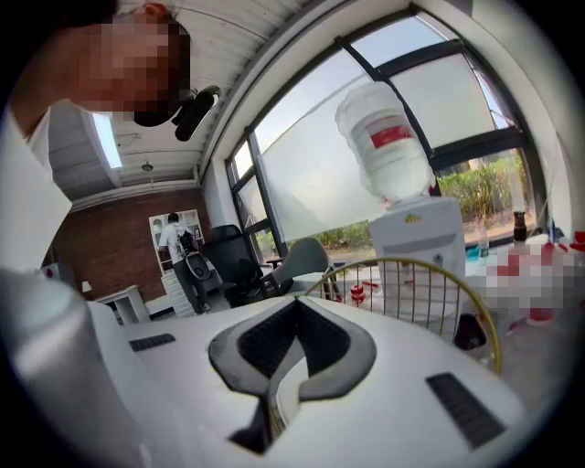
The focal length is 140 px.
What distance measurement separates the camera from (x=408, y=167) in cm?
33.7

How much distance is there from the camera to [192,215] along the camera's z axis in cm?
250.1

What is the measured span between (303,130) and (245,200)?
151.0cm

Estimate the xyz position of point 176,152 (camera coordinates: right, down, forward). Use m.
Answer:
(-2.165, -1.431, 1.824)

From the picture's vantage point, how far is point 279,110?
1.335 m

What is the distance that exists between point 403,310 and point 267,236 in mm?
1858

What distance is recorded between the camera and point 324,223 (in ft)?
4.394

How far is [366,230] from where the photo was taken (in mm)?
1094

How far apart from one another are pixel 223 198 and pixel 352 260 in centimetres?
223.9

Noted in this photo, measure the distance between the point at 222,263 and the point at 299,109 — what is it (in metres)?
1.760

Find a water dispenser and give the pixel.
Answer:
(402, 184)

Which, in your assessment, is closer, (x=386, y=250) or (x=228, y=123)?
(x=386, y=250)

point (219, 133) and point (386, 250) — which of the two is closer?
point (386, 250)

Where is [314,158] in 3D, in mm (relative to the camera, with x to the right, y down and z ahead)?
(181, -694, 1224)

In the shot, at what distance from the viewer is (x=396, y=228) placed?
357mm

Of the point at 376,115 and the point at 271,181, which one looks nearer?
the point at 376,115

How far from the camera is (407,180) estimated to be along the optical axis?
0.356 m

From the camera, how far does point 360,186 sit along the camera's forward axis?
1019 mm
